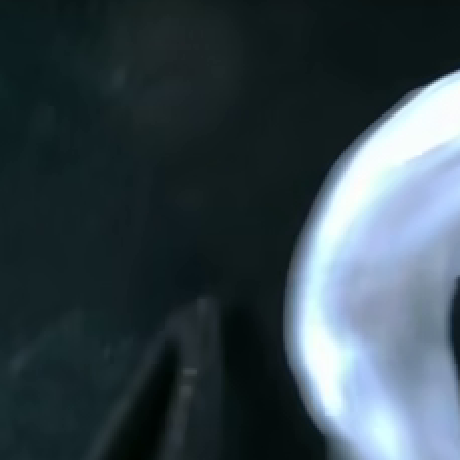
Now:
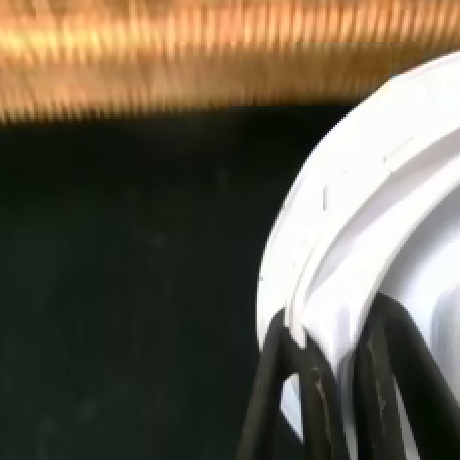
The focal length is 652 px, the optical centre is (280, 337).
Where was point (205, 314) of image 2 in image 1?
[201, 211]
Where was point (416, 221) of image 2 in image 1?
moved
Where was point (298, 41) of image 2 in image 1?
out of view
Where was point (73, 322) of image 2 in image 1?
out of view
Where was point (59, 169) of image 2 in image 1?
out of view
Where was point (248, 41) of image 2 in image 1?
out of view
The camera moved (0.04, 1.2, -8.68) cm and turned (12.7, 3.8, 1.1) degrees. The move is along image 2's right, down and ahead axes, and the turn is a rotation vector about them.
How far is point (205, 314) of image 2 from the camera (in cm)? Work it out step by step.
In image 1: (201, 211)
Lens distortion: small
Without the rotation = (201, 211) rotated by (-12.7, -3.8, -1.1) degrees = (157, 359)
Shift in x = 157 - 205 = -48 px
Pixels from centre = 157 - 280 = -123 px
Depth = (focal length * move right - pixels from centre * move ahead) / shift = (652 * 0.04 - (-123) * (-8.68)) / (-48) = (26.08 - 1067.64) / (-48) = -1041.56 / (-48) = 21.7 cm
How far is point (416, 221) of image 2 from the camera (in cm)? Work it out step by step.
In image 1: it moved, so can't triangulate
Estimated depth: about 11.0 cm
